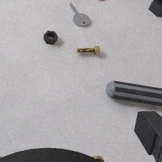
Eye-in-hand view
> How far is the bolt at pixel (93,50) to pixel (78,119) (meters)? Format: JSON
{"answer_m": 0.091}
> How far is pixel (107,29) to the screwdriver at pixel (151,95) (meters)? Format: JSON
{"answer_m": 0.114}
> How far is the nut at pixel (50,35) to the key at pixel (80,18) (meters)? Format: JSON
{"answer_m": 0.057}
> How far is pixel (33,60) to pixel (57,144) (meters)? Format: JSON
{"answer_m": 0.099}
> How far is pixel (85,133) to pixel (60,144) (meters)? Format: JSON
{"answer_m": 0.028}
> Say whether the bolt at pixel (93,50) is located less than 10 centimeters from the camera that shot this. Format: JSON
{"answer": false}
